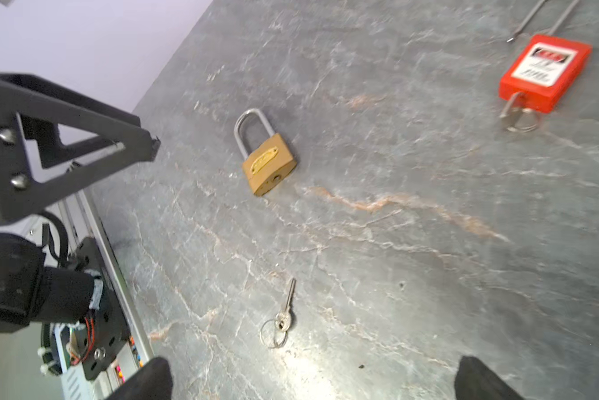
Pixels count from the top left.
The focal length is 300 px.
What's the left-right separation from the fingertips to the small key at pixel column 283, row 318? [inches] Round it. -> About 1 in to the left.
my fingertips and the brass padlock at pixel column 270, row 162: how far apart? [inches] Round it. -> The brass padlock at pixel column 270, row 162 is 10 in away.
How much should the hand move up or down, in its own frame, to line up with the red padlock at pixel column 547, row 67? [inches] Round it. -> Go 3 in up.
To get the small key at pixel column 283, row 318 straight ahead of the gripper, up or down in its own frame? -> Move down.
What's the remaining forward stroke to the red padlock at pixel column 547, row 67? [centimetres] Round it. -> Roughly 17 cm.
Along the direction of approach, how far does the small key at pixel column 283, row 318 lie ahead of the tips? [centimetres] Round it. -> Roughly 14 cm.
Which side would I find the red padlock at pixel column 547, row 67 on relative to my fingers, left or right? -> Hmm, right.
